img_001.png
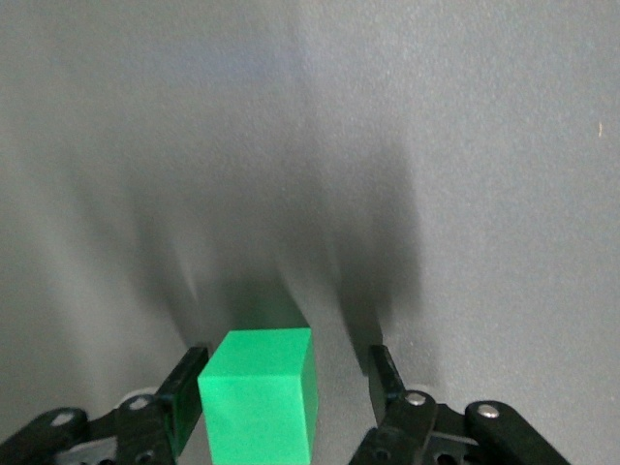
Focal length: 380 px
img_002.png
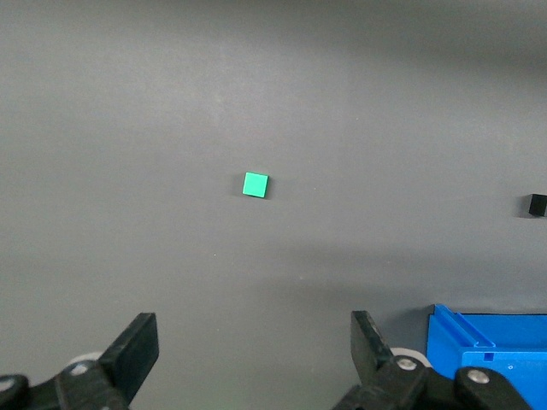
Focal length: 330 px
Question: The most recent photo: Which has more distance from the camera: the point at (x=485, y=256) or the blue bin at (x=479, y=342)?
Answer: the point at (x=485, y=256)

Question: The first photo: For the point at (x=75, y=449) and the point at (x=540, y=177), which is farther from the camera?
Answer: the point at (x=540, y=177)

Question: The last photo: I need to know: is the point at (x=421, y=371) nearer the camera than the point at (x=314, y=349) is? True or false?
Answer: true

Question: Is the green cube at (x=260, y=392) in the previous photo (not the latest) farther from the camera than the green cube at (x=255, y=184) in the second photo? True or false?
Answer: false

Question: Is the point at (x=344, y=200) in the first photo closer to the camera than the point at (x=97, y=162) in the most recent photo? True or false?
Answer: true

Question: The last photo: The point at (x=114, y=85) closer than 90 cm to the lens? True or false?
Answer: true

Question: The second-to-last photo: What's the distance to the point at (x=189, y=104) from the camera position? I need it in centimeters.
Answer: approx. 13.7 cm

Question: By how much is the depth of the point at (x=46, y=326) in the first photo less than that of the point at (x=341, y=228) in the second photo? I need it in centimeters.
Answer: 42.1 cm

